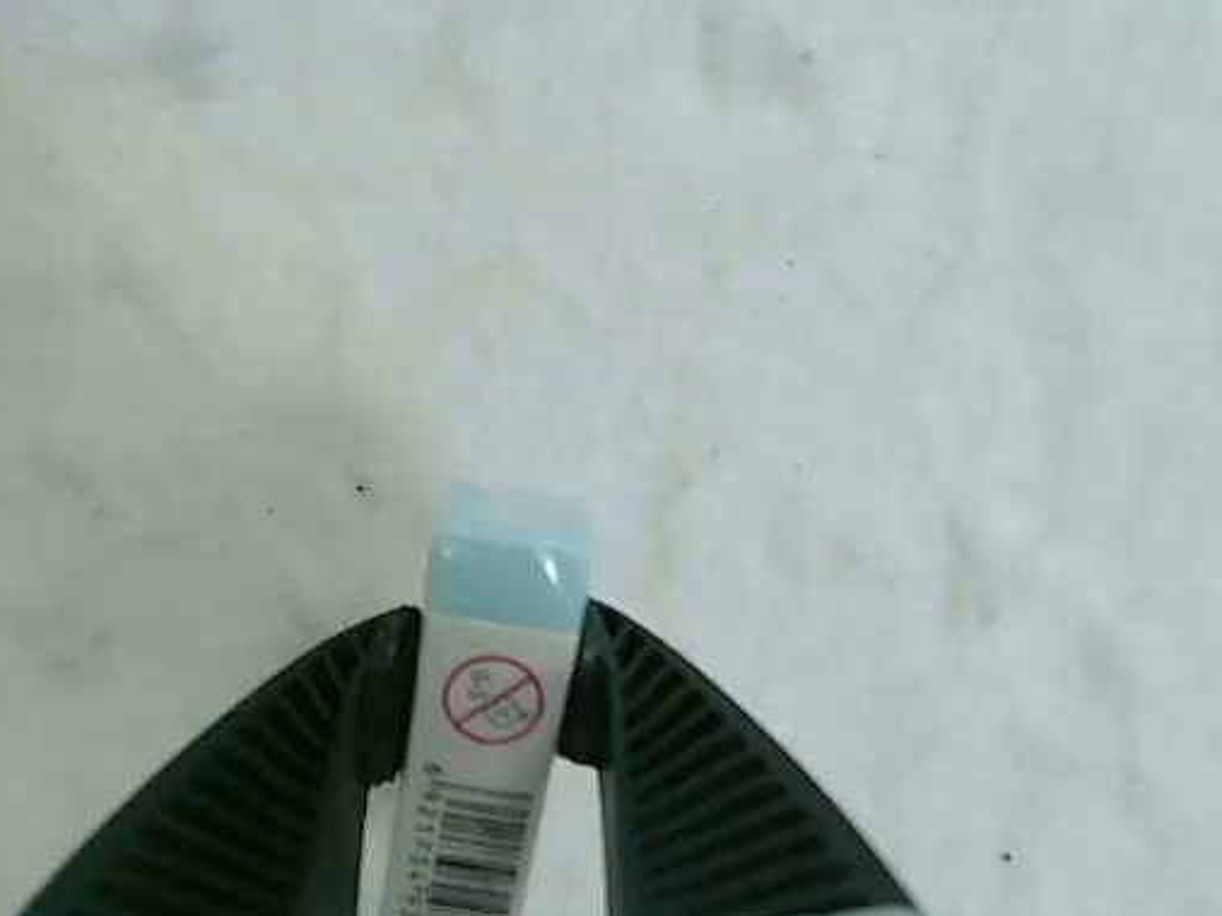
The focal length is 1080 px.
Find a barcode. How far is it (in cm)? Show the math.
Location: (485, 825)
Edges: (427, 886), (513, 898)
Apparent span = √((513 − 427)² + (898 − 886)²) = 87 px
Real span ≈ 1.0 cm
Distance = focal length × real span ÷ apparent span = 1080 × 1.0 ÷ 87 = 12.4 cm
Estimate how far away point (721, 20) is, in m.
0.180
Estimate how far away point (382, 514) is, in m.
0.178
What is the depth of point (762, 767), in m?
0.105
